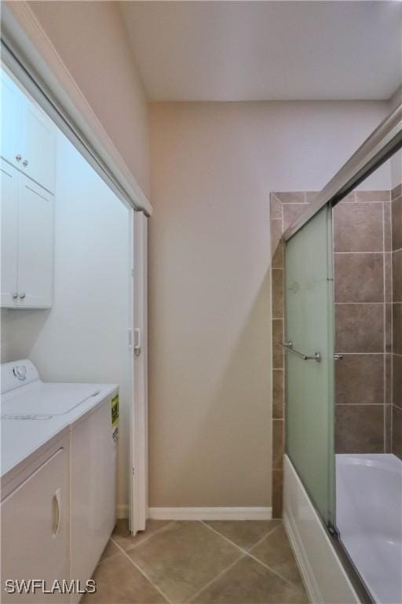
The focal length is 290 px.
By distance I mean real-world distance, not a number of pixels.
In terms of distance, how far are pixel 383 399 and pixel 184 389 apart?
1.33m

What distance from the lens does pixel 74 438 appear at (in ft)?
4.14

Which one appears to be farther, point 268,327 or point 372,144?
point 268,327

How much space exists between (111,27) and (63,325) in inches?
63.1

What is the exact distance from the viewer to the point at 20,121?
5.32ft

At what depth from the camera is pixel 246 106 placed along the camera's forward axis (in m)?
1.98

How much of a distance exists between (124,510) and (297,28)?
2956mm

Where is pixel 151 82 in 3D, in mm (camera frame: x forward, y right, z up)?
(1812, -308, 1377)

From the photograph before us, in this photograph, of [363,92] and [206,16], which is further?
[363,92]

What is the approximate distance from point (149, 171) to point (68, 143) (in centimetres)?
58

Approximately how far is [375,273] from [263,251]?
0.75 metres

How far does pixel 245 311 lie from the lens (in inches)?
77.1

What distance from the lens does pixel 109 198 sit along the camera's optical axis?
1.96m

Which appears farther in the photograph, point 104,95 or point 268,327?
point 268,327

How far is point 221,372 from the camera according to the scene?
1958mm

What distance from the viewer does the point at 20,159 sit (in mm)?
1603

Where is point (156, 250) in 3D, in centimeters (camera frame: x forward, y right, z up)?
(197, -30, 35)

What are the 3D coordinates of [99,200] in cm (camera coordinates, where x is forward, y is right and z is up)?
(196, -69, 69)

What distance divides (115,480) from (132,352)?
83 cm

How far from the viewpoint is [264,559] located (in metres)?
1.58

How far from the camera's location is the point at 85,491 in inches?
54.0

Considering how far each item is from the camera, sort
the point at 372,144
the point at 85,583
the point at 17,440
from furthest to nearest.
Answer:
the point at 85,583 > the point at 17,440 > the point at 372,144

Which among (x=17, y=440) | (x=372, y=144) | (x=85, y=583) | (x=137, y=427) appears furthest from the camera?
(x=137, y=427)
